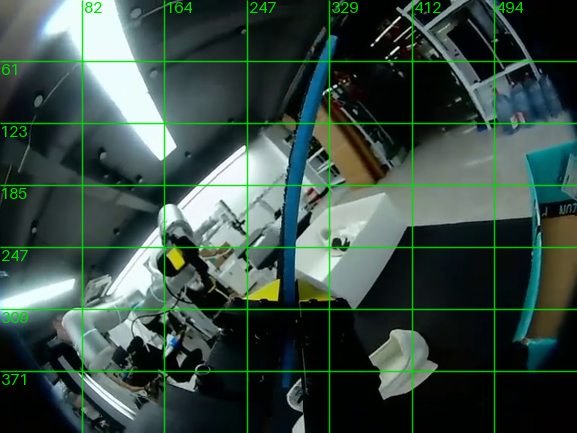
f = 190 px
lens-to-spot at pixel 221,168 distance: 4.6 m.
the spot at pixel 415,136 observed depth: 3.1 m.
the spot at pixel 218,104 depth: 3.5 m.
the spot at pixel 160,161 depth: 3.4 m.
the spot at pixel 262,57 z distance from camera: 2.9 m.
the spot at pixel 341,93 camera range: 2.8 m.
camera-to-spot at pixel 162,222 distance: 0.5 m.
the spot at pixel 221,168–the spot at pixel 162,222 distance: 4.5 m.
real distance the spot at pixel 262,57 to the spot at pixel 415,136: 3.5 m.
